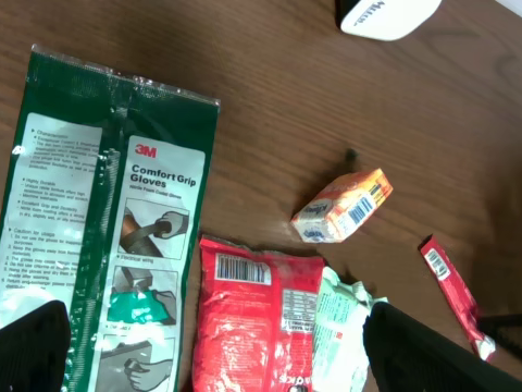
Lining my fingers up with the red stick packet at pixel (459, 298) takes a sideways move of 26 cm to the right.
Measured sideways from the fingers, the position of the small orange box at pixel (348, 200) is 11 cm to the right.
To line the gripper up with the green glove pack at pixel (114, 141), it needs to move 7 cm to the left.
